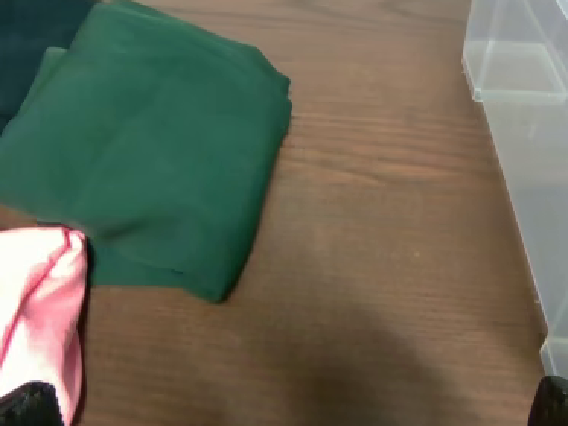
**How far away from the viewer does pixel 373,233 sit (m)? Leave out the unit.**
0.28

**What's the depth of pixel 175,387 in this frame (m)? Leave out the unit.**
0.22

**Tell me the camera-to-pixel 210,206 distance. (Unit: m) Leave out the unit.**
0.25

